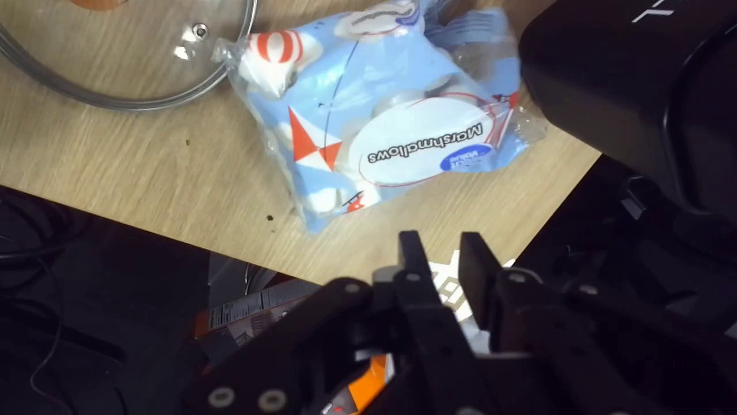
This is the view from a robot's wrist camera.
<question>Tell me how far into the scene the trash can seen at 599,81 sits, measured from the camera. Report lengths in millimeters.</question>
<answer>258 mm</answer>
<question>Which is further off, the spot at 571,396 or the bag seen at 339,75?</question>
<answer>the bag seen at 339,75</answer>
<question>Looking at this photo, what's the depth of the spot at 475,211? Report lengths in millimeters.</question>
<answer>437 mm</answer>
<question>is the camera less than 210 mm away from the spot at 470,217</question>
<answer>no</answer>
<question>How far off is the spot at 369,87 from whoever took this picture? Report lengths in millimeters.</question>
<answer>281 mm</answer>
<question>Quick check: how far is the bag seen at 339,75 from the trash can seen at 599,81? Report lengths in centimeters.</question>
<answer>16 cm</answer>
